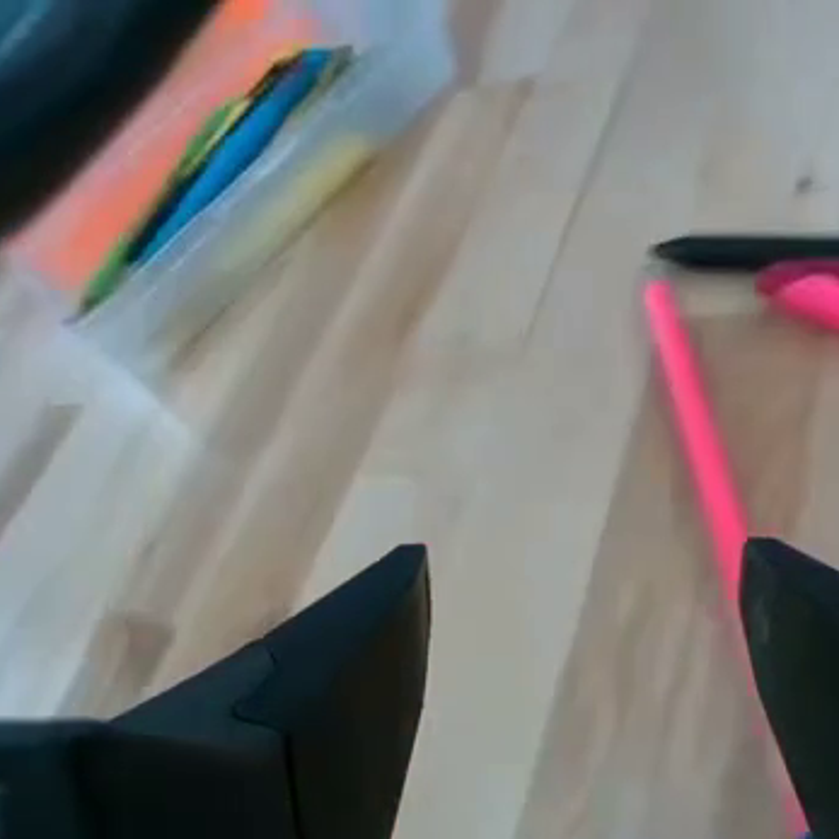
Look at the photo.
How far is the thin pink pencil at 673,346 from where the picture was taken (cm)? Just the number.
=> 21
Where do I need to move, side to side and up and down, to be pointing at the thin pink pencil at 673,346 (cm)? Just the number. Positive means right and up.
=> [3, 1]
